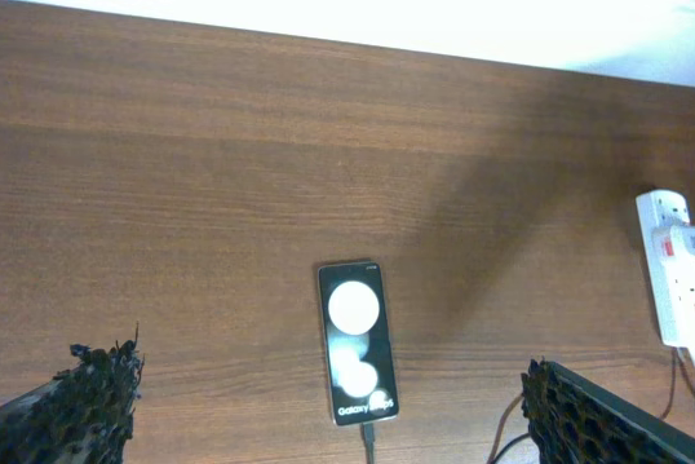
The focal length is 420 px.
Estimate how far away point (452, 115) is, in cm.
55.5
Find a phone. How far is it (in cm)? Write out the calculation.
Position in the image: (352, 288)
Edge pixels: (347, 263), (367, 421)
Apparent size = √((367 - 347)² + (421 - 263)²) = 159 px
Actual size ≈ 16.6 cm
Depth = focal length × actual size / apparent size = 420 × 16.6 / 159 = 43.8 cm
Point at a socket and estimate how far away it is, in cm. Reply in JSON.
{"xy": [684, 316], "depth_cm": 53.3}
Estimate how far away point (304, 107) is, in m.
0.508
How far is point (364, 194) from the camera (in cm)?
50.0
